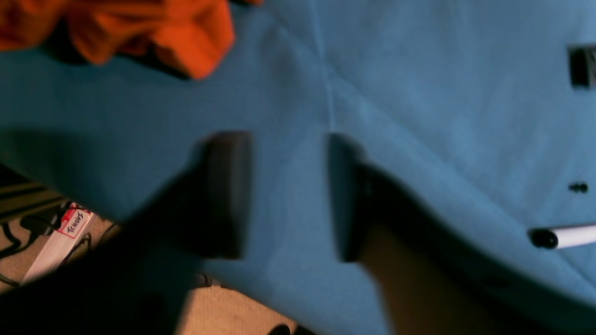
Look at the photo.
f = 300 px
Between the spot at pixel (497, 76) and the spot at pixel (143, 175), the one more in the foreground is the spot at pixel (143, 175).
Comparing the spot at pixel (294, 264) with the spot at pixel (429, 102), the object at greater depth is the spot at pixel (429, 102).
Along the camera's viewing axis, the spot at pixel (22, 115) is 15.3 cm out.
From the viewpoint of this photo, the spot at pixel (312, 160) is 20.4 cm away.
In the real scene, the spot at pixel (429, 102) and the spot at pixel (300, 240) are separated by 14.3 cm, point to point.
